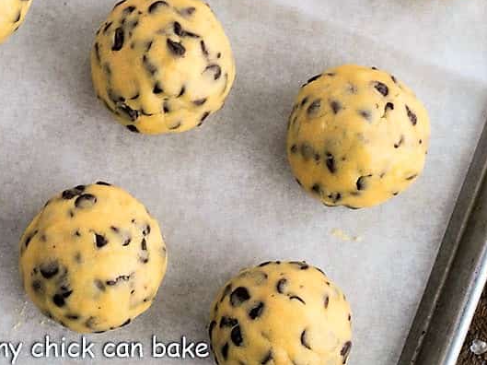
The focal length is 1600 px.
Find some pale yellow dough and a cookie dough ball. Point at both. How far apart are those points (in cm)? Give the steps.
Pale yellow dough: at (93, 258), depth ≈ 51.1 cm
Cookie dough ball: at (162, 63), depth ≈ 52.1 cm
Offset across the image ≈ 6.5 cm
Depth offset = 52.1 − 51.1 = 1.0 cm
Straight-line distance = √(offset across the image² + depth offset²) = √(6.5² + 1.0²) = 6.6 cm
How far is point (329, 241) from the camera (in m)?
0.54
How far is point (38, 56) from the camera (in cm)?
55.4
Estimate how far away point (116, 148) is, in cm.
54.9
